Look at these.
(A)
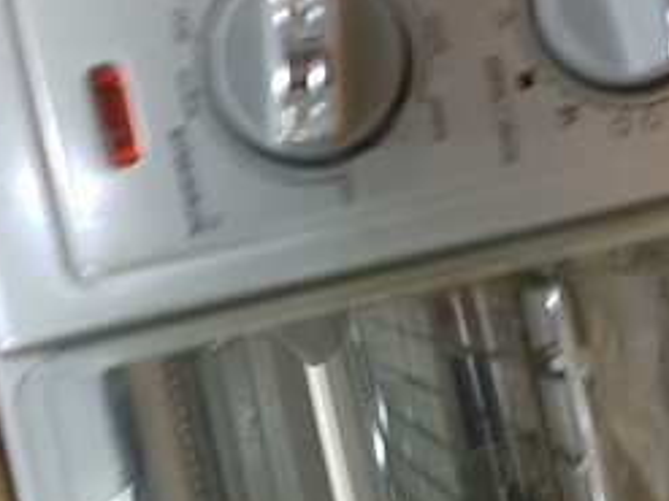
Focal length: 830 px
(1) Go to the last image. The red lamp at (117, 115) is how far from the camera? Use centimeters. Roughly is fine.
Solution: Roughly 16 centimeters.
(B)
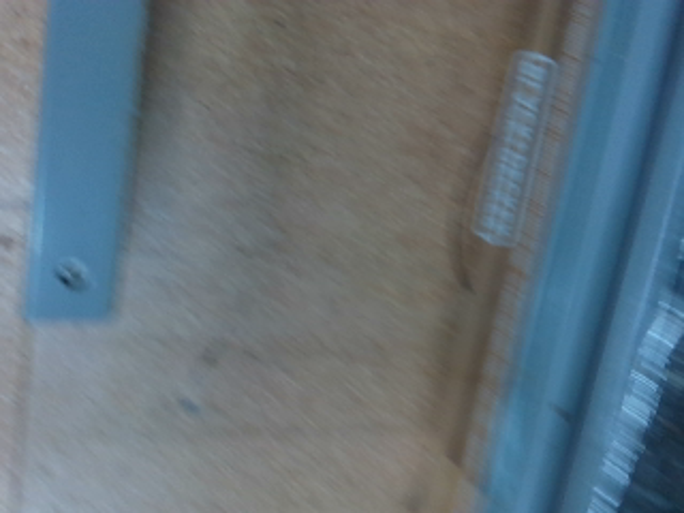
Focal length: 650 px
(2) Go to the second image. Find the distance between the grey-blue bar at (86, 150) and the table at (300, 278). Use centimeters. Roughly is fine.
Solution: Somewhere around 11 centimeters.
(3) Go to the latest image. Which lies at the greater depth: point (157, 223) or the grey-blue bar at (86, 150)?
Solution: Point (157, 223) is further away.
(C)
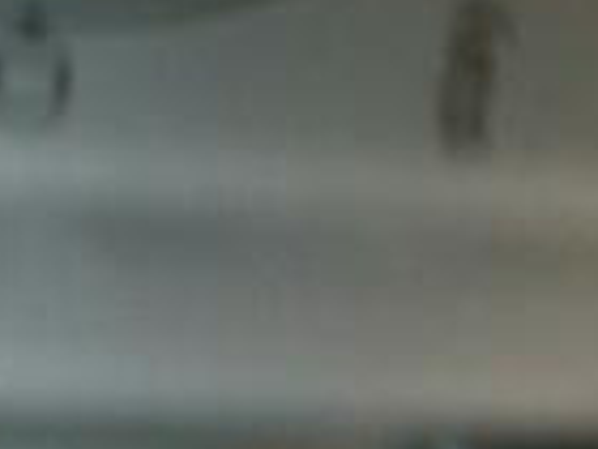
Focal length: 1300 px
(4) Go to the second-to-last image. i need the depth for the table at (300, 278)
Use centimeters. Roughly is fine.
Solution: Maybe 26 centimeters.
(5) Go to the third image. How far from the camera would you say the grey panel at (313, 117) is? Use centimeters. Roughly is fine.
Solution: About 5 centimeters.
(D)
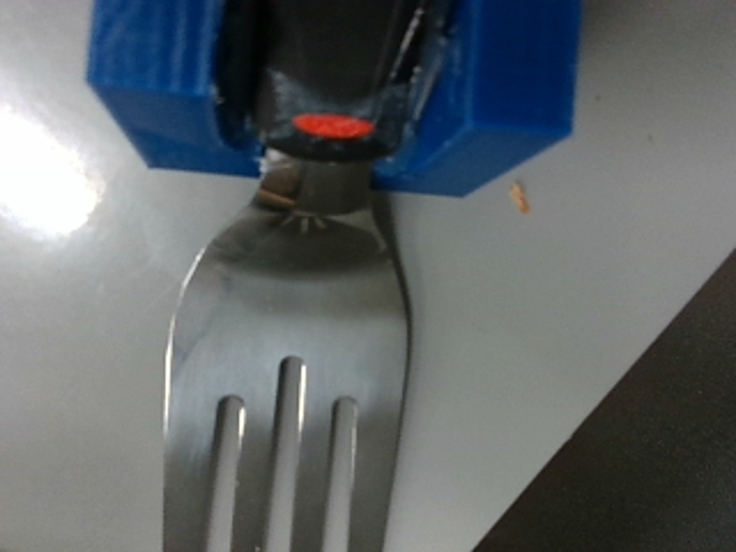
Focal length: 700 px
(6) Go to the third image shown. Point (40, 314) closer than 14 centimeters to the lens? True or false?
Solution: True
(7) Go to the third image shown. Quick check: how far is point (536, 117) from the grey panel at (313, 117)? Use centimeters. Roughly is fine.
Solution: That's roughly 1 centimeter.
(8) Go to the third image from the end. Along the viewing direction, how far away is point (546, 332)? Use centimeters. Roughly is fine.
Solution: 22 centimeters.
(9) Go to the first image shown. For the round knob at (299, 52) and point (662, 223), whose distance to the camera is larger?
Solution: Point (662, 223), by depth.
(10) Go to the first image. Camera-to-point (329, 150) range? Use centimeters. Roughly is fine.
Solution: Depth: 15 centimeters.
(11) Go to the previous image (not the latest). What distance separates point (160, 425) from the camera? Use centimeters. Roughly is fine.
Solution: Looks like 6 centimeters.
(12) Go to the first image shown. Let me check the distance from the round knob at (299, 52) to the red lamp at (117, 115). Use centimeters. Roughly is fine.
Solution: approx 4 centimeters
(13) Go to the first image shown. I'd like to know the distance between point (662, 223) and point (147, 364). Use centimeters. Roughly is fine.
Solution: Looks like 11 centimeters.
